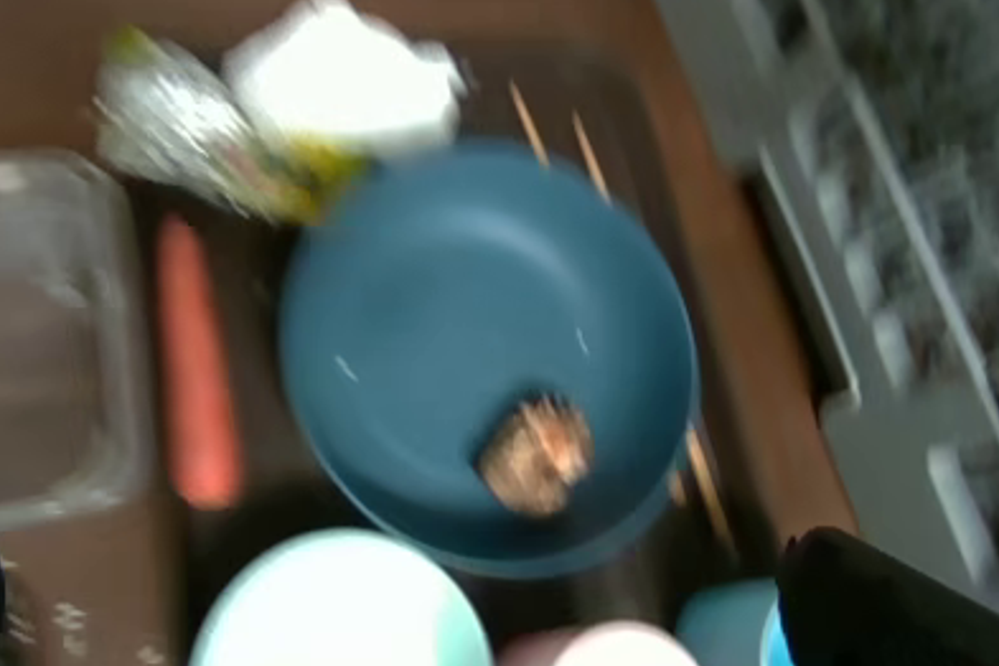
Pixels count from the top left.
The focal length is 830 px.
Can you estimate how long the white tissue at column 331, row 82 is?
It measures roughly 12.9 cm.

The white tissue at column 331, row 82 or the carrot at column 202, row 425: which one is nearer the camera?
The closer one is the carrot.

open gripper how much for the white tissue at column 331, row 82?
About 6.9 cm.

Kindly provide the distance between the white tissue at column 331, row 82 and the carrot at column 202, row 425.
Close to 18.7 cm.

